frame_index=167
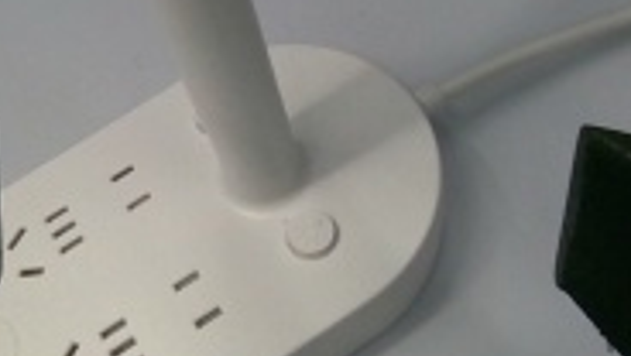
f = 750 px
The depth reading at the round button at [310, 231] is 21.4 centimetres.
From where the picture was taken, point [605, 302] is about 9.8 centimetres away.
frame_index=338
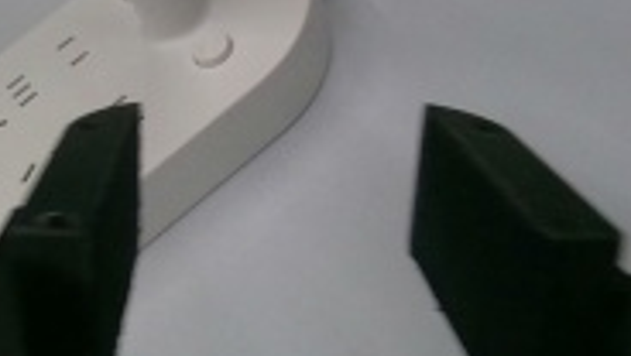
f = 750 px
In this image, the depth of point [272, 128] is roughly 25.7 centimetres.
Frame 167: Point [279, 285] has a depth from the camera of 21.0 centimetres.
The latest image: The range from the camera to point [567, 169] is 23.2 centimetres.
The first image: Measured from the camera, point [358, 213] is 21.8 centimetres away.
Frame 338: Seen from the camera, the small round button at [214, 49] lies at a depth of 25.0 centimetres.
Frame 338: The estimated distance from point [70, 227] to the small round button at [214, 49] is 18.5 centimetres.
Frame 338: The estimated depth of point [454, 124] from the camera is 9.8 centimetres.
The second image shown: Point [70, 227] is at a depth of 7.2 centimetres.
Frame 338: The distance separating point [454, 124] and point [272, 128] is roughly 16.3 centimetres.
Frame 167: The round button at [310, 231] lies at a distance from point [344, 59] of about 6.4 centimetres.
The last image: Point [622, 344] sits 7.3 centimetres from the camera.
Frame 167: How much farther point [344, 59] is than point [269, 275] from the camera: 3.5 centimetres.
